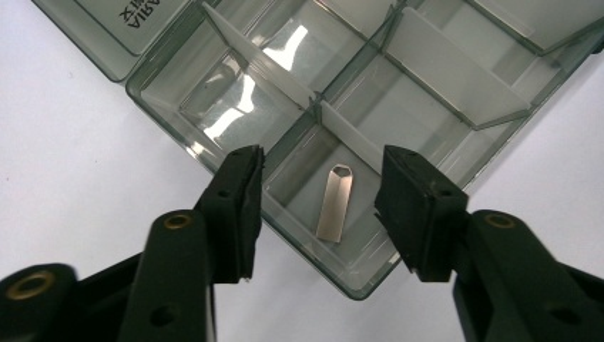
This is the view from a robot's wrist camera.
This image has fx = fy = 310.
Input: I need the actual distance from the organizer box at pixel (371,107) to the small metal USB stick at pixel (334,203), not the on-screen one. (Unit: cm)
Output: 5.2 cm
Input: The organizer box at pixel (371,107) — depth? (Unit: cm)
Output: 15.9 cm
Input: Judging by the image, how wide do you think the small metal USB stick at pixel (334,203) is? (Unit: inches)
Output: 0.5 in
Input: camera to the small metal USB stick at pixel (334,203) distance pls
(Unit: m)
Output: 0.156 m
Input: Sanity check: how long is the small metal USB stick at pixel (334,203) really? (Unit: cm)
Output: 3.8 cm
